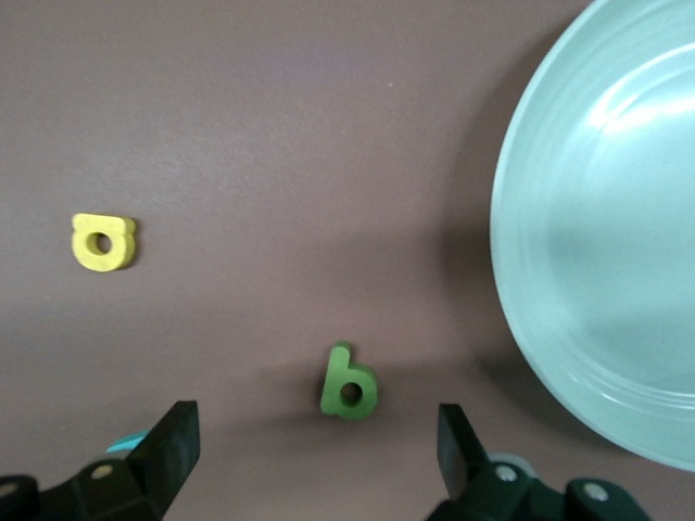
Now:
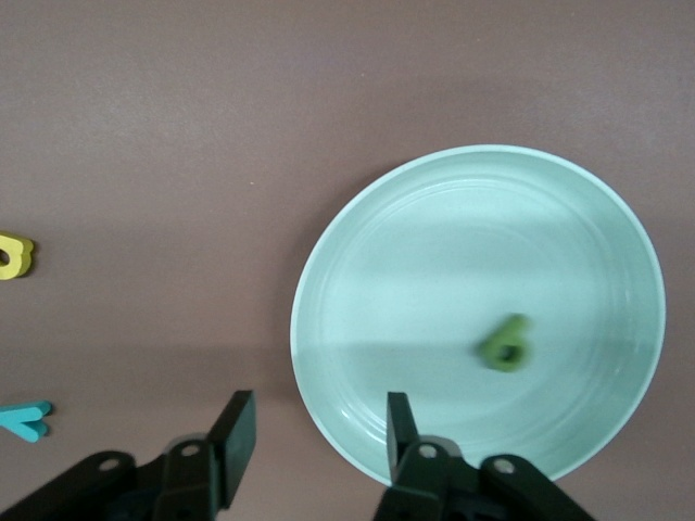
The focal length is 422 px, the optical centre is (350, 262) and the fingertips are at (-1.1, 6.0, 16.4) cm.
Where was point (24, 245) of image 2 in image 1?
[126, 224]
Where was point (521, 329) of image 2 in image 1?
out of view
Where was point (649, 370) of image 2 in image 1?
out of view
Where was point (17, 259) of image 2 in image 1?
[121, 242]
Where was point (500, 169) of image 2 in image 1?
out of view
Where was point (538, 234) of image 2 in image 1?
out of view
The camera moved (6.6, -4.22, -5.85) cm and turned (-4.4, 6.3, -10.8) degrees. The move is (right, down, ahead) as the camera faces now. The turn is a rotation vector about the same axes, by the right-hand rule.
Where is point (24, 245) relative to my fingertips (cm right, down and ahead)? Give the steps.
In image 1: (126, 224)
Lens distortion: small
Without the rotation = (126, 224) rotated by (4.4, -6.3, 10.8) degrees = (75, 138)
Shift in y = 138 - 245 = -107 px
Pixels from centre = 138 - 262 = -124 px
Depth = (focal length * move down - pixels from centre * move ahead) / shift = (422 * (-4.22) - (-124) * (-5.85)) / (-107) = (-1780.84 - 725.4) / (-107) = -2506.24 / (-107) = 23.4 cm
Right of the camera ~ -18.3 cm
Down from the camera ~ -0.9 cm
Offset = (right, down, depth) - fingertips = (-18.3, -0.9, 23.4) - (-1.1, 6.0, 16.4) = (-17.2, -6.9, 7.0) cm
Between the fingers? no
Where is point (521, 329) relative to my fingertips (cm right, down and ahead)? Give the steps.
In image 1: out of view, so can't triangulate
Depth by eye ~ 24.1 cm
Right of the camera ~ 9.9 cm
Down from the camera ~ 3.9 cm
Offset = (right, down, depth) - fingertips = (9.9, 3.9, 24.1) - (-1.1, 6.0, 16.4) = (11.0, -2.1, 7.7) cm
Between the fingers? no
